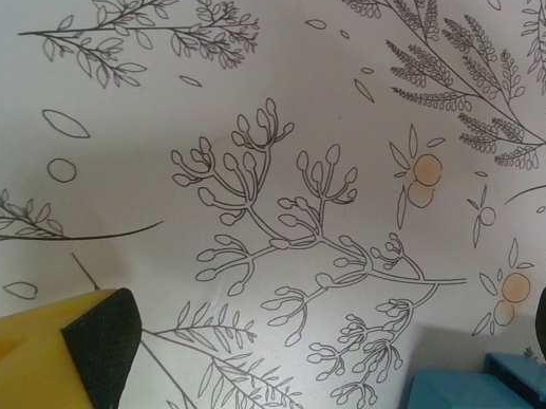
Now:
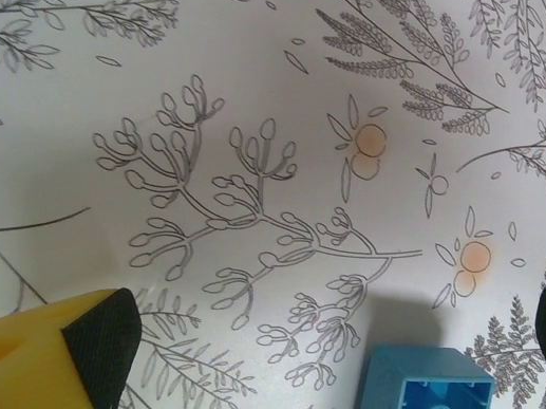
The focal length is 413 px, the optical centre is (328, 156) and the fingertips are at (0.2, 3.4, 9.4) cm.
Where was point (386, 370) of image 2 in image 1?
[427, 394]
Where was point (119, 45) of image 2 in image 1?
[202, 66]
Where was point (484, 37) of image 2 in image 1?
[540, 74]
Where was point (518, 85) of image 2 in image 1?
out of view
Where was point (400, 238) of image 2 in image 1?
[447, 266]
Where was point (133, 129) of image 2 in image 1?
[208, 148]
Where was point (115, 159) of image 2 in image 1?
[190, 176]
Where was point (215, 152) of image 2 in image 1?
[283, 174]
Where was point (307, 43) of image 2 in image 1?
[376, 73]
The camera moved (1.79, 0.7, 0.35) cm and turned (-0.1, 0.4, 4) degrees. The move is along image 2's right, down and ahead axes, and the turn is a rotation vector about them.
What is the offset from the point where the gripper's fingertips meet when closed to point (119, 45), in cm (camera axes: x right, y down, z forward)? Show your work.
Match in image 1: (202, 66)
Lens distortion: small
With the camera's turn undone = (202, 66) rotated by (0.1, -0.4, -4) degrees = (193, 74)
Disparity in x = 193 − 119 = 74 px
Pixels from centre = 193 − 328 = -135 px
Depth = (focal length × move right − pixels from centre × move ahead) / disparity = (413 × 1.79 − (-135) × 0.35) / 74 = (739.27 − (-47.25)) / 74 = 786.52 / 74 = 10.6 cm
Right of the camera = (x − centre x) × depth / focal length = (119 − 328) × 10.6 / 413 = -5.4 cm
Down from the camera = (y − centre y) × depth / focal length = (45 − 156) × 10.6 / 413 = -2.8 cm
Offset = (right, down, depth) − fingertips = (-5.4, -2.8, 10.6) − (0.2, 3.4, 9.4) = (-5.6, -6.2, 1.2) cm
Between the fingers? no
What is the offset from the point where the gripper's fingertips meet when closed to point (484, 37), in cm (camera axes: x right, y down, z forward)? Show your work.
Match in image 1: (540, 74)
Lens distortion: small
With the camera's turn undone = (540, 74) rotated by (0.1, -0.4, -4) degrees = (530, 59)
Disparity in x = 530 − 484 = 46 px
Pixels from centre = 530 − 328 = 202 px
Depth = (focal length × move right − pixels from centre × move ahead) / disparity = (413 × 1.79 − 202 × 0.35) / 46 = (739.27 − 70.7) / 46 = 668.57 / 46 = 14.5 cm
Right of the camera = (x − centre x) × depth / focal length = (484 − 328) × 14.5 / 413 = 5.5 cm
Down from the camera = (y − centre y) × depth / focal length = (37 − 156) × 14.5 / 413 = -4.2 cm
Offset = (right, down, depth) − fingertips = (5.5, -4.2, 14.5) − (0.2, 3.4, 9.4) = (5.3, -7.6, 5.1) cm
Between the fingers? no
